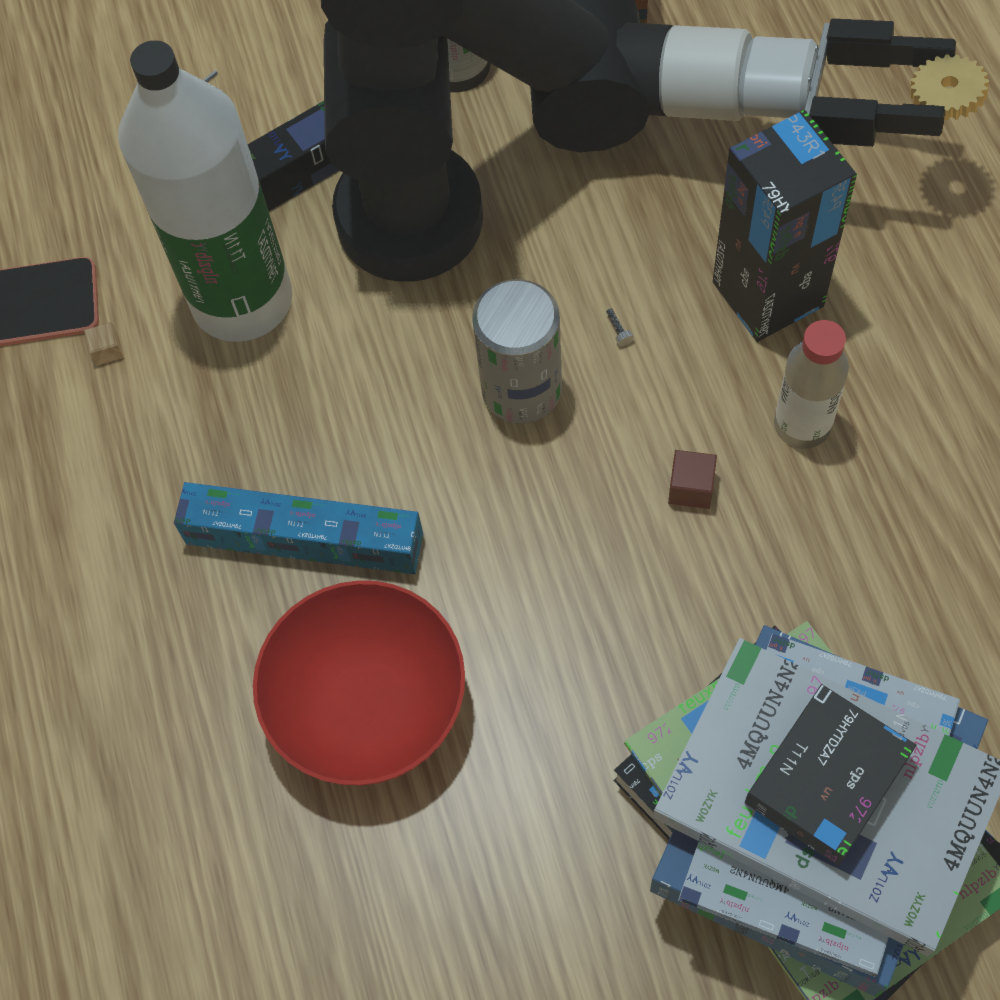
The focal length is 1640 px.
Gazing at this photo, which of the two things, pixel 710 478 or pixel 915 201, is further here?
pixel 915 201

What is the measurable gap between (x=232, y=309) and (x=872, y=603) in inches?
22.01

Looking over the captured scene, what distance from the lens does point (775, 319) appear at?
4.382ft

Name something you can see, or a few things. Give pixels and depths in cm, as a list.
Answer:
- bottle (204,197): 119.5 cm
- cube (692,479): 127.2 cm

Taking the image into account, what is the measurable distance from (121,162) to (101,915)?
662 mm

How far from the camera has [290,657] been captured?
123.5 centimetres

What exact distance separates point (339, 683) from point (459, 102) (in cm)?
54.9

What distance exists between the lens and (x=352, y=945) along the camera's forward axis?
1.173m

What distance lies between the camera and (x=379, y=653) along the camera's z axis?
125.6cm

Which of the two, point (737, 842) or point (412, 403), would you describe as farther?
point (412, 403)

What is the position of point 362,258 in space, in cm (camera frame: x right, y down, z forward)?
(-11.5, -20.3, 138.1)

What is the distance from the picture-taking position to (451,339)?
1.372 metres

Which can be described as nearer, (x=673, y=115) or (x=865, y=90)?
(x=673, y=115)

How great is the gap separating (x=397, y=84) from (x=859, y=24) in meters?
0.394

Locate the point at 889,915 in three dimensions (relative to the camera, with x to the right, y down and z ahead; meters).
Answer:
(0.247, 0.264, 1.044)

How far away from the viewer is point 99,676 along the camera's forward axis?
1266mm

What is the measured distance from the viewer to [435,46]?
3.914 feet

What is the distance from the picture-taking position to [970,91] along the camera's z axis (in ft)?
4.201
